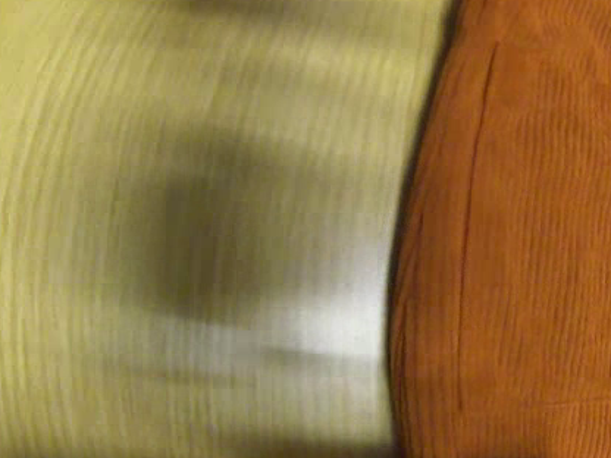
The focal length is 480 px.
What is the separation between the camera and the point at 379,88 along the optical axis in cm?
15.1

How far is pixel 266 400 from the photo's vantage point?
0.442 ft

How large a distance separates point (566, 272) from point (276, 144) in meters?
0.108

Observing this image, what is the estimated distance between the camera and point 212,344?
13.5cm

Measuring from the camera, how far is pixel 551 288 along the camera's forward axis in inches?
5.53

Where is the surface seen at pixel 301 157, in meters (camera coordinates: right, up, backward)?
(-0.002, 0.024, -0.145)

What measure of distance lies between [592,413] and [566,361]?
2.7cm

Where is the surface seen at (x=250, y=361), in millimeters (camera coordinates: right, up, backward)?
(-18, -43, -136)

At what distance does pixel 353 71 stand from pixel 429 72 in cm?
2.6

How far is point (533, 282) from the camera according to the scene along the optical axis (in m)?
0.140

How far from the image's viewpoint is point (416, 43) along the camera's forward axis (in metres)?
0.154

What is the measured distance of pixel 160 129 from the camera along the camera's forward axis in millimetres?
141

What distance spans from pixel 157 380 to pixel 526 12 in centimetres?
19.1

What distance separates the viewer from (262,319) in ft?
0.451
